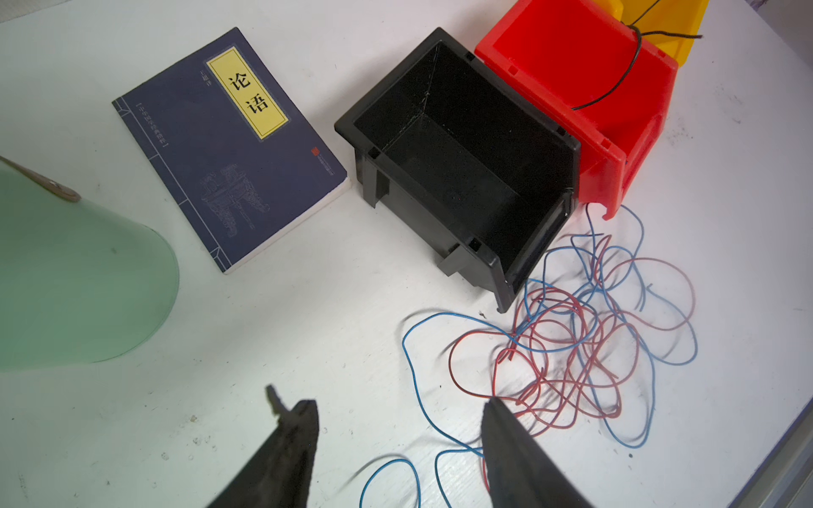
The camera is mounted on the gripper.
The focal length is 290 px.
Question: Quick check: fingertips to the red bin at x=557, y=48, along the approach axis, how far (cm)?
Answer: approximately 29.5 cm

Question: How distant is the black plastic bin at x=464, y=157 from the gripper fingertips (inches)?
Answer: approximately 9.6 in

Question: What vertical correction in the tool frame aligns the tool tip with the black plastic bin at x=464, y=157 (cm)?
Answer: up 3.7 cm

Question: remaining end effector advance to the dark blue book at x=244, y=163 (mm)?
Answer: approximately 194 mm

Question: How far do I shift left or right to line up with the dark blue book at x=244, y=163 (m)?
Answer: left 0.138 m

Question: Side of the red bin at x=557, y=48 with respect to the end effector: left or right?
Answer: right

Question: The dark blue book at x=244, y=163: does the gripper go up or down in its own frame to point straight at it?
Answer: up

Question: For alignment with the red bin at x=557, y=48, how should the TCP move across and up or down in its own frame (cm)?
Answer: right 16.5 cm / up 13.0 cm

